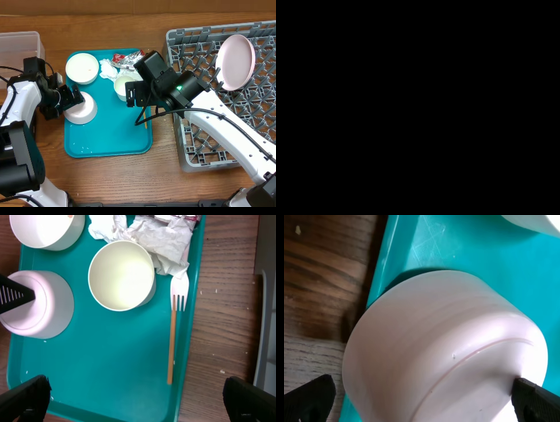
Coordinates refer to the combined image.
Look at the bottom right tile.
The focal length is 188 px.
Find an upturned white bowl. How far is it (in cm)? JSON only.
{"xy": [447, 341], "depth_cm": 6.8}
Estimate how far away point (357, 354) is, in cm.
8.7
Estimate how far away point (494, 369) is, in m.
0.078
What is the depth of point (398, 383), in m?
0.068
